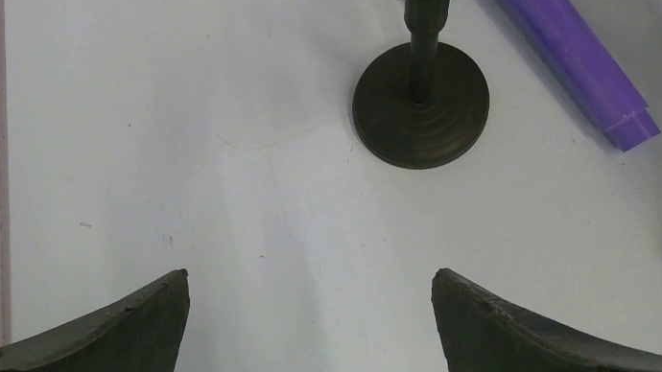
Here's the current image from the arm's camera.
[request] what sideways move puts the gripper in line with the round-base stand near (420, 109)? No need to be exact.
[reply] right 9cm
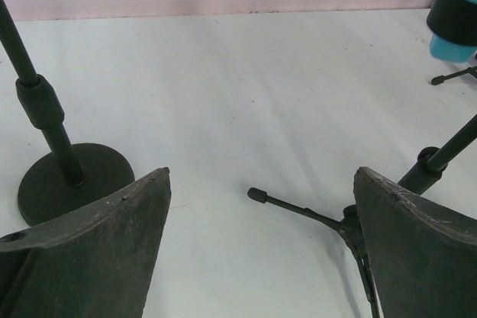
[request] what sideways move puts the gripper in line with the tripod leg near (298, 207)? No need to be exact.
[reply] right 4cm
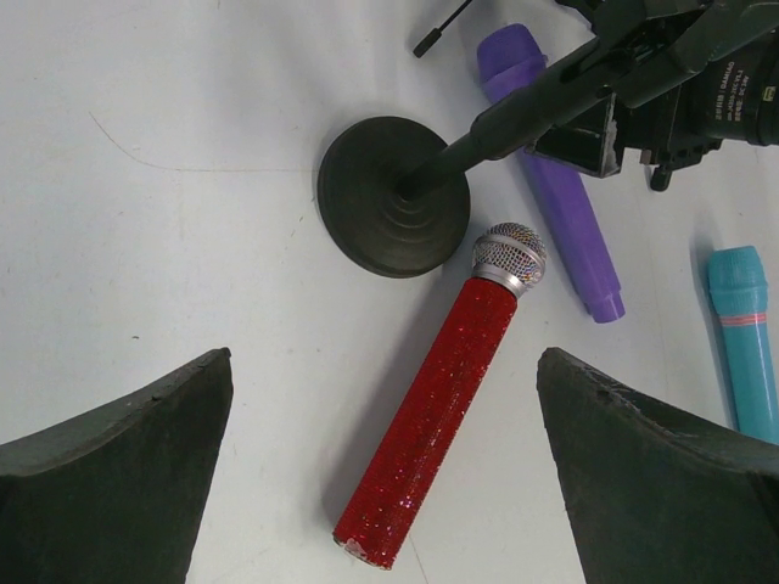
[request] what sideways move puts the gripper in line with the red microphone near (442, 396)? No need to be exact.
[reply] right 3cm
